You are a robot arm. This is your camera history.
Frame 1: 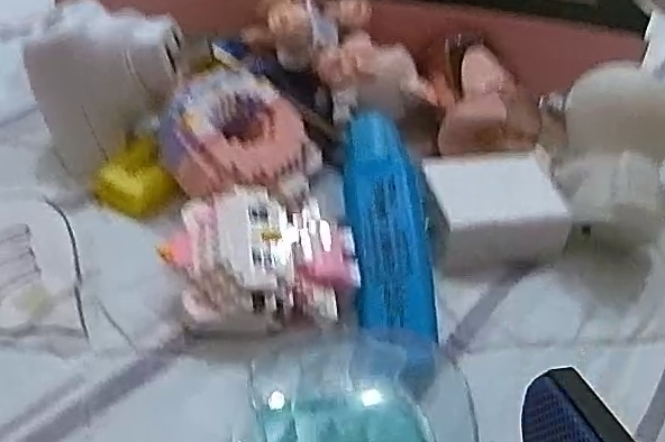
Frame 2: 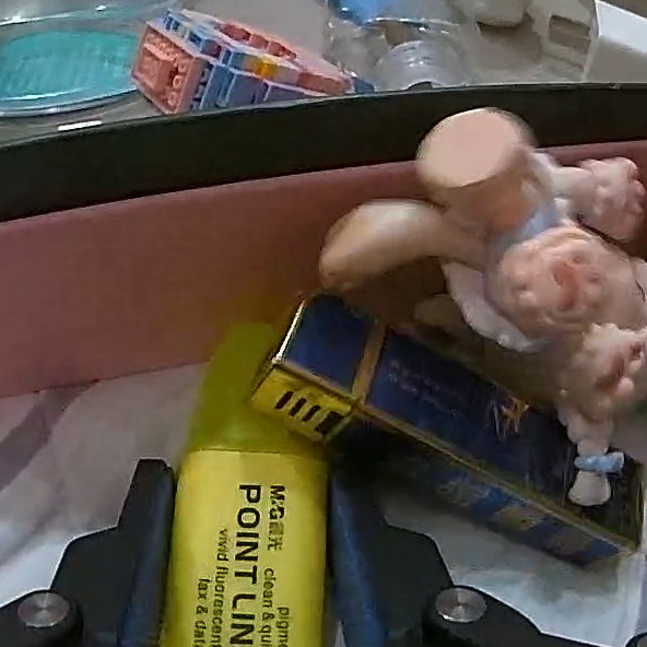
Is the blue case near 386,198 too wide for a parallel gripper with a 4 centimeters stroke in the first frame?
no
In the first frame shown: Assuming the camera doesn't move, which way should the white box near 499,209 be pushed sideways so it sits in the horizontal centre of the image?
left
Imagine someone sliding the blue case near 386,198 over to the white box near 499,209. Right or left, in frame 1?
right
